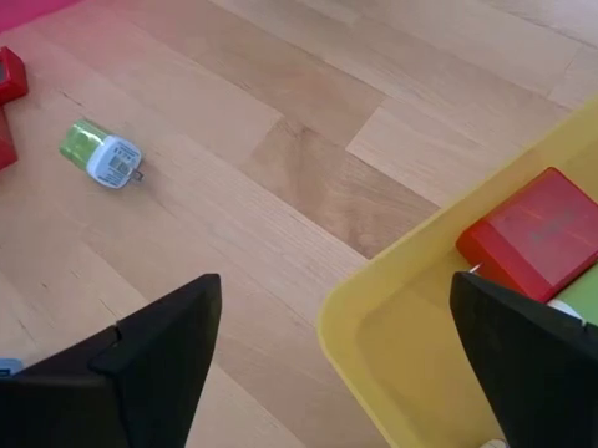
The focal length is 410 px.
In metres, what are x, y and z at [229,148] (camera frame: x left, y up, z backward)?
(0.044, 0.048, -0.257)

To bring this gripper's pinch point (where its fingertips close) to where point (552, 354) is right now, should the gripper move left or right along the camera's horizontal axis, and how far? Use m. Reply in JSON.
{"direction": "right", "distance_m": 0.032}

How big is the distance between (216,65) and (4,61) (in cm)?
15.7

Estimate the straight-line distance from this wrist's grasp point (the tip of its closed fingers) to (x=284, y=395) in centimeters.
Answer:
11.6

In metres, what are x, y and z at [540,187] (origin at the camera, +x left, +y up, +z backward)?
(-0.114, 0.017, -0.189)

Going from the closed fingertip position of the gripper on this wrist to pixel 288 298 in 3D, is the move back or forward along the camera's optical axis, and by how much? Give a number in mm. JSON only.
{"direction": "forward", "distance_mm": 110}

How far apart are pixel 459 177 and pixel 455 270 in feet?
0.178

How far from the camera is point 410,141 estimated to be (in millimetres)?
239

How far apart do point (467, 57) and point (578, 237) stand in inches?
5.32

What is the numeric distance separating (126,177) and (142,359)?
21.0 cm

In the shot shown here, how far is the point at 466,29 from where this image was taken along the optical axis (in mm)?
260

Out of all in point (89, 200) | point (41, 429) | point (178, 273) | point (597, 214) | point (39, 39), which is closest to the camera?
point (41, 429)

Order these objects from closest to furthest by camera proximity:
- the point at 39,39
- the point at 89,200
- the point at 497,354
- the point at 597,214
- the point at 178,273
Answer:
the point at 497,354, the point at 597,214, the point at 178,273, the point at 89,200, the point at 39,39

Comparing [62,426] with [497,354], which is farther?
[497,354]

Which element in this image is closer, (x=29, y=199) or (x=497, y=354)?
(x=497, y=354)

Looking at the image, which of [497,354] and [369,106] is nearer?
[497,354]

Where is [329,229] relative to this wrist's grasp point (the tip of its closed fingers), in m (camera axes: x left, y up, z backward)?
(-0.005, 0.016, -0.120)

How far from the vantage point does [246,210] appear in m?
0.241

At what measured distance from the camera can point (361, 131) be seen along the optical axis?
247mm

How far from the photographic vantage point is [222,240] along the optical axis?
0.237m

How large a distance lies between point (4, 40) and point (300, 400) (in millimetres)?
358

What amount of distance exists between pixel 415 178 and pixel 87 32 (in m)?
0.274

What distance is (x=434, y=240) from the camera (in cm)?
18.3

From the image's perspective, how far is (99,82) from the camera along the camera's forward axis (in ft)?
0.967

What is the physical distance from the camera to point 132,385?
6.3 centimetres

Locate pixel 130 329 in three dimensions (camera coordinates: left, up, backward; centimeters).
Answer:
(3.0, -1.9, -7.3)

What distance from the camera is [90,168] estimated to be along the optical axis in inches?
9.31
